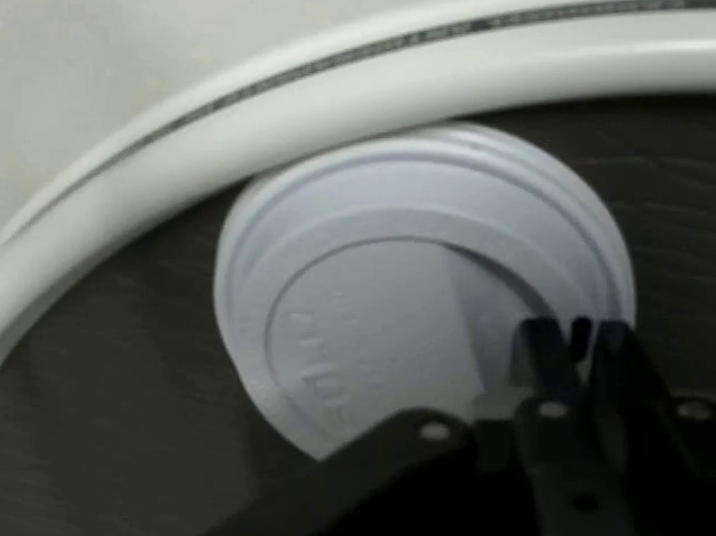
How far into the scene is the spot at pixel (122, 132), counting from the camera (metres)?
Roughly 0.201 metres from the viewpoint.

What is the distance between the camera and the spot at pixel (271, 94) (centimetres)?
Its depth is about 17.7 centimetres.

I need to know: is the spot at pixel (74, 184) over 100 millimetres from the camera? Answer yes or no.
yes

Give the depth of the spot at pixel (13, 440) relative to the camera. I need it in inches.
Its depth is about 9.4 inches.

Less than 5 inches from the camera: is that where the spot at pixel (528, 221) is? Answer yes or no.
no

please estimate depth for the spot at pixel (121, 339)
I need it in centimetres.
It's 21.2 centimetres away.

